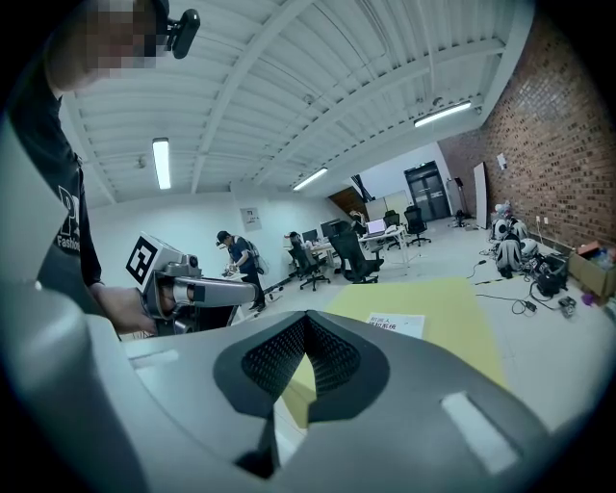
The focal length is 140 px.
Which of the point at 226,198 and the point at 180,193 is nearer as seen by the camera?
the point at 180,193

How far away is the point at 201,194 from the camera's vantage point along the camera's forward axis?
2.872 metres

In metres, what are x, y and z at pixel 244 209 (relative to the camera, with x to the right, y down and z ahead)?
(-1.578, -0.797, 3.418)

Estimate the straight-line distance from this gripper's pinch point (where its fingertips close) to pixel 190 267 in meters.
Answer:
0.193

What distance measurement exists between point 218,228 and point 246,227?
674mm

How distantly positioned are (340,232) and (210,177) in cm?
306.9

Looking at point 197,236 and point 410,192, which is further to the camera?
point 410,192

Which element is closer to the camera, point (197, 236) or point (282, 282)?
point (197, 236)

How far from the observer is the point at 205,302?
15.0 centimetres

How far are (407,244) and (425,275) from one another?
7.576 feet

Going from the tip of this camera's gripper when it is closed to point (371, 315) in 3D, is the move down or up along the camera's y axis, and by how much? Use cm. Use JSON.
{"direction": "down", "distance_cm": 21.3}

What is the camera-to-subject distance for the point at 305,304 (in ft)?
7.628

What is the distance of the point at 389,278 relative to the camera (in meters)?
2.286

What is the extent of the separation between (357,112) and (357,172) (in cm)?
193.5

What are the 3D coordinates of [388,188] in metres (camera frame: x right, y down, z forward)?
(3.093, -2.068, 5.087)

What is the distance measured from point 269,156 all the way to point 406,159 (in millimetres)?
4934

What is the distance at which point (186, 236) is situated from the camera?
252.7cm

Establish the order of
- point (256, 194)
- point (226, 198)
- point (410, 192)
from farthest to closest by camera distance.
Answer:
point (410, 192) > point (256, 194) > point (226, 198)

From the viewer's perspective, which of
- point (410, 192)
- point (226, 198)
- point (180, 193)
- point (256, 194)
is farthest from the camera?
point (410, 192)

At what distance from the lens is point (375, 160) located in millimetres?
3439

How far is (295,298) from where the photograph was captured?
8.910 ft

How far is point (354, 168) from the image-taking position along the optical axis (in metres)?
3.842

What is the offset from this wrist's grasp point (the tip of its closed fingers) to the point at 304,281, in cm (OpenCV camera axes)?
(-9.2, 94.4, 344.7)

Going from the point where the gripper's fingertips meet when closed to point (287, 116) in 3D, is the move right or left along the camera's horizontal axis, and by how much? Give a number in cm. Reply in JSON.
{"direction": "left", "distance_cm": 32.0}

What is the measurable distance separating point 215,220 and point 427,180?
6911mm

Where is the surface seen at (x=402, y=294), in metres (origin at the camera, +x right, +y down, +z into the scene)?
(0.394, 0.220, 0.531)

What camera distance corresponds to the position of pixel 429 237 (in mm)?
3752
